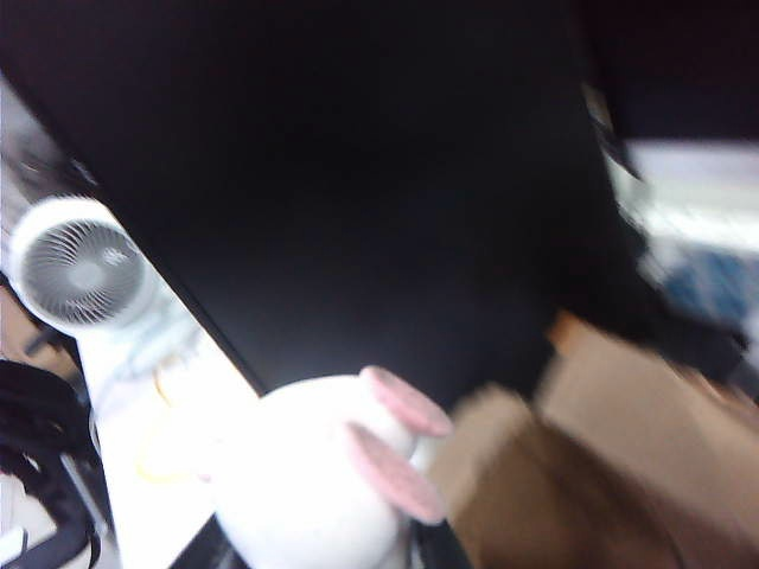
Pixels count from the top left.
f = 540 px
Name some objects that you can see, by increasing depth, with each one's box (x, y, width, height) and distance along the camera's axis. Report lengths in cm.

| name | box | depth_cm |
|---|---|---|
| cardboard box | [430, 327, 329, 242] | 25.5 |
| yellow cable | [136, 371, 58, 113] | 82.6 |
| white fan | [8, 197, 190, 170] | 103.4 |

